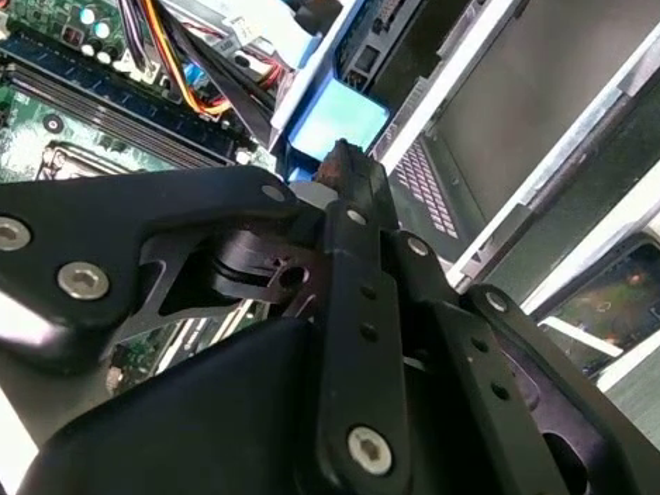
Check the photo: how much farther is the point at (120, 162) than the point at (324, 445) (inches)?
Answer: 10.7 in, approximately.
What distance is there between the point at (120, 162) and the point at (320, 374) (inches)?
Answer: Around 11.7 in.
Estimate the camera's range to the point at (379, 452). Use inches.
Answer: That's 2.6 in.
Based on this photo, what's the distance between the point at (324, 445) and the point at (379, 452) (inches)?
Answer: About 0.3 in.
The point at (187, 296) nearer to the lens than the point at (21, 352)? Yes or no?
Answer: No.
